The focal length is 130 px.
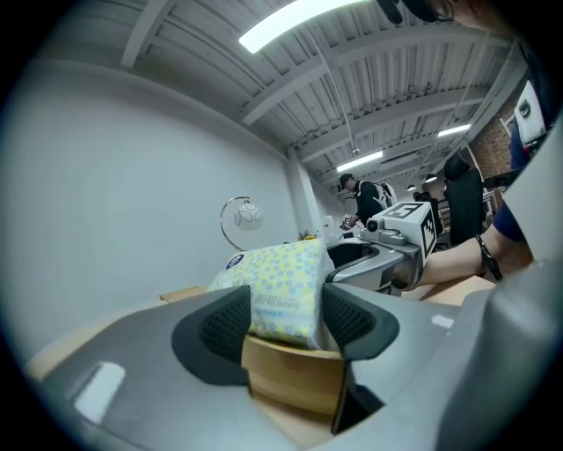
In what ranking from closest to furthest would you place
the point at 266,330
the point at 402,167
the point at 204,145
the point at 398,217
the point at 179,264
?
the point at 266,330 < the point at 398,217 < the point at 179,264 < the point at 204,145 < the point at 402,167

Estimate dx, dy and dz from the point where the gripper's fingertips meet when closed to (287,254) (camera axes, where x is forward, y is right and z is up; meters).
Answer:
(0.000, -0.005, 0.026)

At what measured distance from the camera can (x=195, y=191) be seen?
1111mm

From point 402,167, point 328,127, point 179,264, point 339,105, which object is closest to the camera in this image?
point 179,264

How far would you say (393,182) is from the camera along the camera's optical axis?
4.25 meters

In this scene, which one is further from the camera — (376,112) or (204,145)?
(376,112)

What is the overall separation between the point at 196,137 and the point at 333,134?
8.498 feet

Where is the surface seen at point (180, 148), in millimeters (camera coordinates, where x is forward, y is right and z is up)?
(1021, -1019, 724)

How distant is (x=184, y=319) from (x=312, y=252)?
9.6 centimetres

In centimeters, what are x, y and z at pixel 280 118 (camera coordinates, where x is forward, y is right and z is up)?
(206.6, -6.7, 187.8)

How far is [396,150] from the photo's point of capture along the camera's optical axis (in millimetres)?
3020

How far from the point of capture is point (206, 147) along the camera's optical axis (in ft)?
4.17

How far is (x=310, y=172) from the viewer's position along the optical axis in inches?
142.90

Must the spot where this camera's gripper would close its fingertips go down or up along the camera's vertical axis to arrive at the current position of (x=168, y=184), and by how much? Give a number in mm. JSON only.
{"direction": "up", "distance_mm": 371}

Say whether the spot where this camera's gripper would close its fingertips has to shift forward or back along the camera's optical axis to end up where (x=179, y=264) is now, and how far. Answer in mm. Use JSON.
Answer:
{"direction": "forward", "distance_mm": 758}

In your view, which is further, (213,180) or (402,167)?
(402,167)

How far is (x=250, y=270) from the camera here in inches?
4.25

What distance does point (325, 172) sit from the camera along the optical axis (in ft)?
13.12

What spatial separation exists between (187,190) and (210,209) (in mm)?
278

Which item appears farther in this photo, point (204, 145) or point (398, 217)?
point (204, 145)

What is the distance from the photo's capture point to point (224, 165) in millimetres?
1454

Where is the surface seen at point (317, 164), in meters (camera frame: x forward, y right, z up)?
(3.599, 0.957, 1.652)

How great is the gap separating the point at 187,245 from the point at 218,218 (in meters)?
0.40

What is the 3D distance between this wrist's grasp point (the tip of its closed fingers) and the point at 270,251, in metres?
0.03

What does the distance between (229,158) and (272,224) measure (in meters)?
1.06

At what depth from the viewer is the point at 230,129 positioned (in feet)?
5.35

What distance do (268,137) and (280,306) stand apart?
108.15 inches
